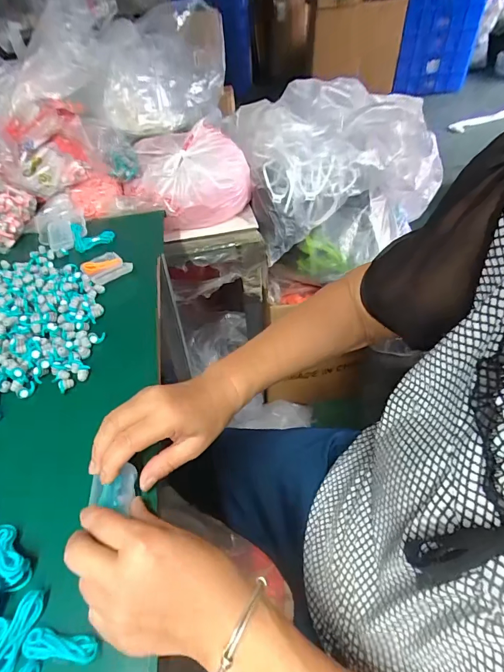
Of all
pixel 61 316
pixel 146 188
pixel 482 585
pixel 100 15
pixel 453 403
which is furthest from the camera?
pixel 100 15

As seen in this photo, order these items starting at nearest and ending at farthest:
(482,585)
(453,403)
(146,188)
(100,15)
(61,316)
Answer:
1. (482,585)
2. (453,403)
3. (61,316)
4. (146,188)
5. (100,15)

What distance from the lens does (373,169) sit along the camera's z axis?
2.692ft

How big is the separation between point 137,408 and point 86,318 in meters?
0.207

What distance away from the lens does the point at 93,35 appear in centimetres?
82.7

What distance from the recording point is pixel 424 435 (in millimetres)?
275

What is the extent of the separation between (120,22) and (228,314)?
66.3 centimetres

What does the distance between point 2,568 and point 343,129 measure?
97.9 centimetres

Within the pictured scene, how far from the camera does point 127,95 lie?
852 millimetres

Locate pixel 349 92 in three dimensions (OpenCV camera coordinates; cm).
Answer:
(22.5, -56.9, 95.7)

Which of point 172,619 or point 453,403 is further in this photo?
point 453,403

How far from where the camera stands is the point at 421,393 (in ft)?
0.979

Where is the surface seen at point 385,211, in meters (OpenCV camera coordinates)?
(0.303, -0.283, 0.920)

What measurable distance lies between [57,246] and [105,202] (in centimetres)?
14.3

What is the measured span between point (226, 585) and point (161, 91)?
1.031 meters

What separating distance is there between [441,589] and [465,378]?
0.422 ft

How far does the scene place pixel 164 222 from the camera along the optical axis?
720 millimetres

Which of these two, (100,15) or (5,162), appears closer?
(5,162)

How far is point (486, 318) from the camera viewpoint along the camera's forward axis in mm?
247

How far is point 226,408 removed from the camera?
1.103 feet

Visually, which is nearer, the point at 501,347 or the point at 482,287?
the point at 501,347

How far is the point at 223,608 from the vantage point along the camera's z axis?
21.5 centimetres

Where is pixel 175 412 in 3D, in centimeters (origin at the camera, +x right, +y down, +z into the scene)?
(-6.3, 6.3, 30.2)
